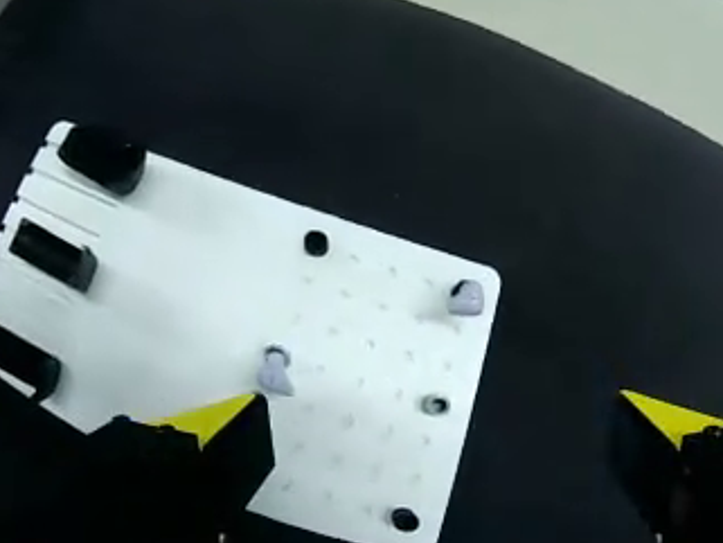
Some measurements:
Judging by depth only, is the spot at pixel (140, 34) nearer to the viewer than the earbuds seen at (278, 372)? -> nope
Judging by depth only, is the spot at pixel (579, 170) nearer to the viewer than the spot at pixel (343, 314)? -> nope
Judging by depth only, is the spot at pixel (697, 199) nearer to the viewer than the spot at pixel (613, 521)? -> nope
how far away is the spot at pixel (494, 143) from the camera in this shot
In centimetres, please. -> The depth is 28.4 centimeters.
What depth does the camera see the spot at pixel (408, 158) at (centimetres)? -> The spot at pixel (408, 158) sits about 27.6 centimeters away.
